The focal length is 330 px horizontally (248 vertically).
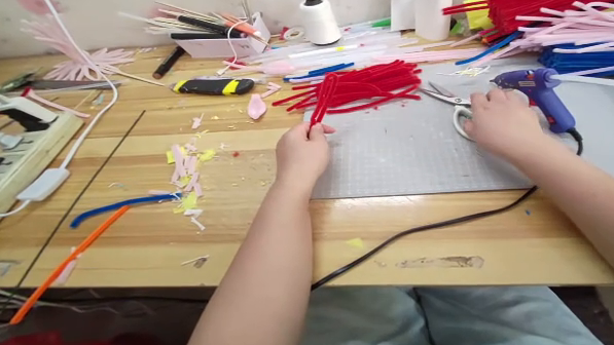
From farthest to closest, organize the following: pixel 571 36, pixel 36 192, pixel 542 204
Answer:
pixel 36 192 → pixel 571 36 → pixel 542 204

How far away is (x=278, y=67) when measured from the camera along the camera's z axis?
564 mm

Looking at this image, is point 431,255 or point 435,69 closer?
point 431,255

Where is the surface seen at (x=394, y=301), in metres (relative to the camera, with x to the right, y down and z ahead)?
(0.109, 0.205, 0.436)

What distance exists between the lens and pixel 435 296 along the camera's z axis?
446 millimetres

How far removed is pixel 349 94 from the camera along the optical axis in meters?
0.46

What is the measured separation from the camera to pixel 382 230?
355 mm

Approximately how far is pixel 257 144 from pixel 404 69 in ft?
0.86

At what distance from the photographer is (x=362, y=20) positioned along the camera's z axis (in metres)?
0.58

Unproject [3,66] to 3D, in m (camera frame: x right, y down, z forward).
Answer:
(-0.673, -0.323, 0.808)

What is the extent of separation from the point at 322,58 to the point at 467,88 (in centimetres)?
26.3

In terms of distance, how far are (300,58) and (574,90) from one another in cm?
44.5

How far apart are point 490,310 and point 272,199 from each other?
28.9cm

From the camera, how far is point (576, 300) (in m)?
0.46

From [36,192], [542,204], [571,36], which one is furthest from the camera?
[36,192]

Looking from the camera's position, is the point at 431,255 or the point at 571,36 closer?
the point at 431,255

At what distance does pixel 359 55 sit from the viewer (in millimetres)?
526

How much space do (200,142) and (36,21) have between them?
0.45 m

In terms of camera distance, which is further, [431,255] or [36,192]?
[36,192]

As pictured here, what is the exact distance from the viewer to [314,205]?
39.4 cm

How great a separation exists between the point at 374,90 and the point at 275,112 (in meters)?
0.16

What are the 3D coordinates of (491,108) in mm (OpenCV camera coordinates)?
(201, -90, 322)

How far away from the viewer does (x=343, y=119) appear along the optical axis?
0.46 meters
